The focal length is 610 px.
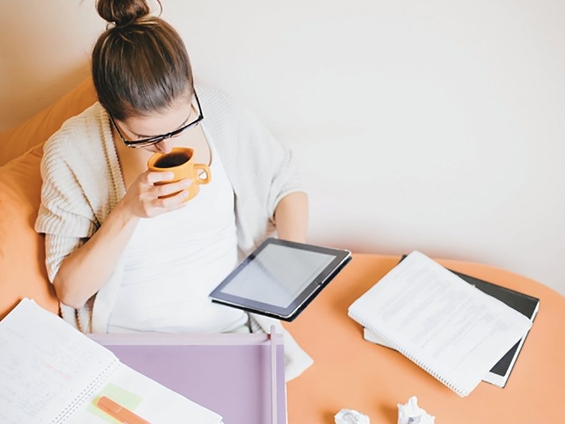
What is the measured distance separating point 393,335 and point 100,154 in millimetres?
676

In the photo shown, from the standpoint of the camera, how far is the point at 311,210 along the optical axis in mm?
1610

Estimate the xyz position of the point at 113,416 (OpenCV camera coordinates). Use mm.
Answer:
(-265, 321, 971)

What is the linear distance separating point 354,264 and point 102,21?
81 centimetres

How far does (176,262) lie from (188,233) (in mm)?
63

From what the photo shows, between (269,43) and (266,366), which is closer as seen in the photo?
(266,366)

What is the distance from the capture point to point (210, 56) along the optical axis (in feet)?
4.62

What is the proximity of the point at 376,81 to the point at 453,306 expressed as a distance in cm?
52

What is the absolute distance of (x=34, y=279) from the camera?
1184mm

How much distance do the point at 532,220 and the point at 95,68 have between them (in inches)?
42.3

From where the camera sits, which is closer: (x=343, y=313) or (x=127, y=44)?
(x=127, y=44)

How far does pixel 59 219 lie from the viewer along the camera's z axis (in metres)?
1.16

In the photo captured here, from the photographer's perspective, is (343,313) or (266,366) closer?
(266,366)

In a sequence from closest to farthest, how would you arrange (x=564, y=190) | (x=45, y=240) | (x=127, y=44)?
(x=127, y=44) → (x=45, y=240) → (x=564, y=190)

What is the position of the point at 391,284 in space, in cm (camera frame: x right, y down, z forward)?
(24, 16, 133)

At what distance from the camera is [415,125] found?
1405 mm

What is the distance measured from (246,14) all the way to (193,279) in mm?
582

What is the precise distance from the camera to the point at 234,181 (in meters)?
1.33

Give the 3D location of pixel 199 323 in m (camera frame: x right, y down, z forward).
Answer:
(-0.17, 0.23, 1.28)

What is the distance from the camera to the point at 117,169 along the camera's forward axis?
1184mm

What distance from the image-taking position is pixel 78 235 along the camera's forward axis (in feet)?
3.86

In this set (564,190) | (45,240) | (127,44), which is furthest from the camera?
(564,190)

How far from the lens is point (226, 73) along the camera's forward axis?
4.67 ft
